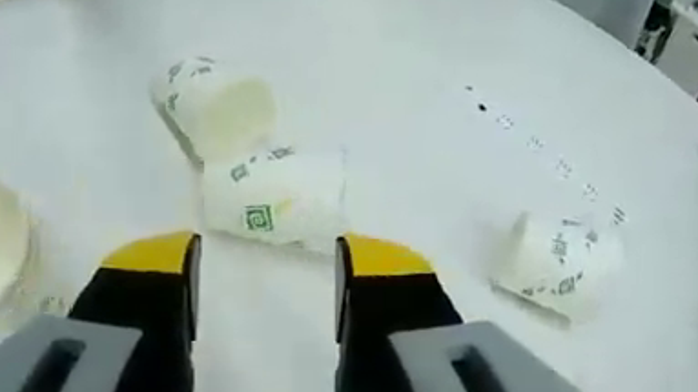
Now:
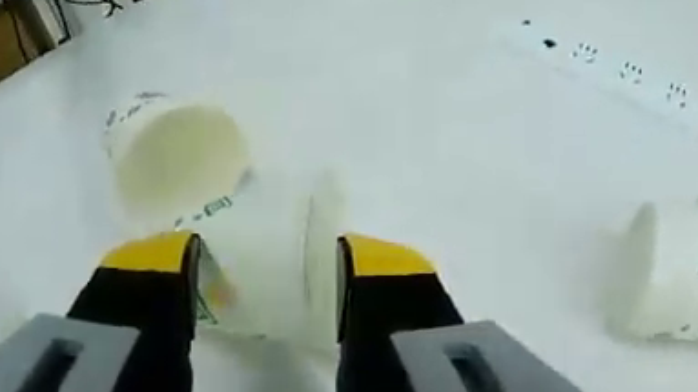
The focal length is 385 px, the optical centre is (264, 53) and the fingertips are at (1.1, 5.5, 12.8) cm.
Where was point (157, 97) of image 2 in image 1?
[216, 63]
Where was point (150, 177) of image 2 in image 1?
[218, 125]
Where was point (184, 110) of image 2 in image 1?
[254, 79]
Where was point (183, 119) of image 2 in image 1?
[247, 88]
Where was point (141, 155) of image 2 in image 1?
[216, 108]
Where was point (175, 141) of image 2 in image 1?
[240, 103]
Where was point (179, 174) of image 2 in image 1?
[237, 127]
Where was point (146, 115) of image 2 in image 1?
[224, 74]
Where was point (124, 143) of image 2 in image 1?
[203, 96]
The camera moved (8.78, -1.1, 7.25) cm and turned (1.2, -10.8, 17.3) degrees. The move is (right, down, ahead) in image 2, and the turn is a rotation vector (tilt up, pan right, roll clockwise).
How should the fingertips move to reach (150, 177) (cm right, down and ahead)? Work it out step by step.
Match in image 1: (218, 125)
Lens distortion: small
With the camera's turn undone = (218, 125) rotated by (-1.2, 10.8, -17.3) degrees = (315, 133)
Shift in x = 315 - 150 = 165 px
Pixels from centre = 315 - 264 = 51 px
Depth = (focal length × move right - pixels from centre × move ahead) / shift = (385 × 8.78 - 51 × 7.25) / 165 = (3380.3 - 369.75) / 165 = 3010.55 / 165 = 18.2 cm
Right of the camera ≈ -5.8 cm
Down from the camera ≈ 6.3 cm
Offset = (right, down, depth) - fingertips = (-5.8, 6.3, 18.2) - (1.1, 5.5, 12.8) = (-6.9, 0.8, 5.4) cm
Is that point where the fingertips would close? no
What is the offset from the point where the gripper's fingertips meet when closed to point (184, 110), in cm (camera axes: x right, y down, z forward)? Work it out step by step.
Match in image 1: (254, 79)
Lens distortion: small
With the camera's turn undone = (254, 79) rotated by (-1.2, 10.8, -17.3) degrees = (336, 78)
Shift in x = 336 - 184 = 152 px
Pixels from centre = 336 - 264 = 72 px
Depth = (focal length × move right - pixels from centre × move ahead) / shift = (385 × 8.78 - 72 × 7.25) / 152 = (3380.3 - 522) / 152 = 2858.3 / 152 = 18.8 cm
Right of the camera = (x - centre x) × depth / focal length = (184 - 264) × 18.8 / 385 = -3.9 cm
Down from the camera = (y - centre y) × depth / focal length = (110 - 53) × 18.8 / 385 = 2.8 cm
Offset = (right, down, depth) - fingertips = (-3.9, 2.8, 18.8) - (1.1, 5.5, 12.8) = (-5.0, -2.7, 6.0) cm
Is that point where the fingertips would close? no
